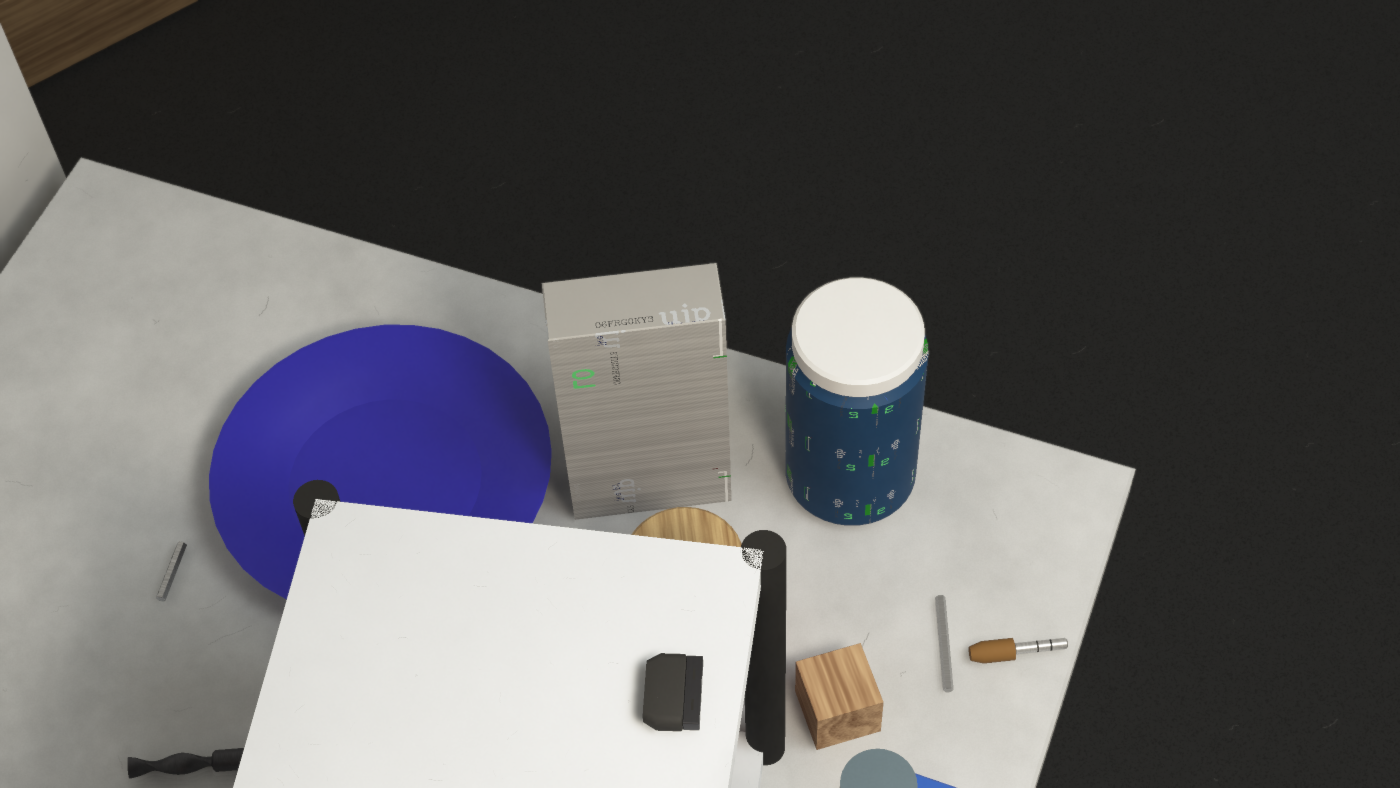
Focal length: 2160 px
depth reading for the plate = 4.2 feet.
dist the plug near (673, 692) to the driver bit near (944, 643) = 1.0 feet.
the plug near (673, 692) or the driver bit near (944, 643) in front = The plug.
